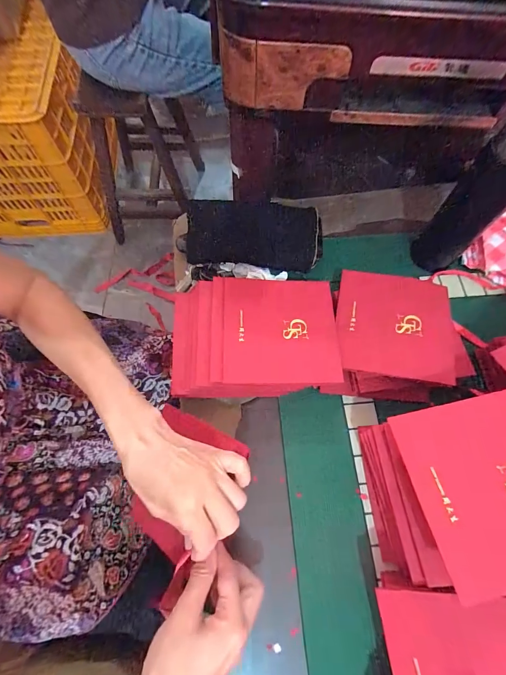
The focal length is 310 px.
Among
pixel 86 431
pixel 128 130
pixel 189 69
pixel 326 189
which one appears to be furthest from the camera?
pixel 128 130

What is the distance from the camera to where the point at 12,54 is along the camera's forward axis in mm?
769

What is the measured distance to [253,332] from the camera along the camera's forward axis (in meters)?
0.38

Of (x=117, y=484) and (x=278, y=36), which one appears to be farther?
(x=117, y=484)

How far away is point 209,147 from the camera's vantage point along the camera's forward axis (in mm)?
1120

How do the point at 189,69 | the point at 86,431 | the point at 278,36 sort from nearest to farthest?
1. the point at 278,36
2. the point at 86,431
3. the point at 189,69

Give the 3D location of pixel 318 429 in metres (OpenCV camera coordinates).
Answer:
(0.082, 0.115, 0.388)

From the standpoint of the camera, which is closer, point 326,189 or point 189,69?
point 326,189

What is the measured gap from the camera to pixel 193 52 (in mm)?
603

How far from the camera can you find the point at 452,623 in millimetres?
259

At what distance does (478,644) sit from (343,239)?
1.541ft

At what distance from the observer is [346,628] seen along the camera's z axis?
1.042ft

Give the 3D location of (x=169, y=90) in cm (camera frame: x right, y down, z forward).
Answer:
(-17.9, -53.0, 66.8)

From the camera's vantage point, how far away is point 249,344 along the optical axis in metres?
0.37

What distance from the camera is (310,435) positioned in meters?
0.39

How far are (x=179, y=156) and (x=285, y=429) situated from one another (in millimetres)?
1141

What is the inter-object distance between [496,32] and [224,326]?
0.40 meters

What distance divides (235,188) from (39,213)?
799 mm

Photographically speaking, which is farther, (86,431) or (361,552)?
(86,431)

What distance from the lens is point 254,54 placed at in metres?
0.32

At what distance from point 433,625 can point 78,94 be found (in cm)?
133.0

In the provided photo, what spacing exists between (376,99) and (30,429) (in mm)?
559

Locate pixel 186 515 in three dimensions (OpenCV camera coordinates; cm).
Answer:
(-5.4, 14.3, 24.9)
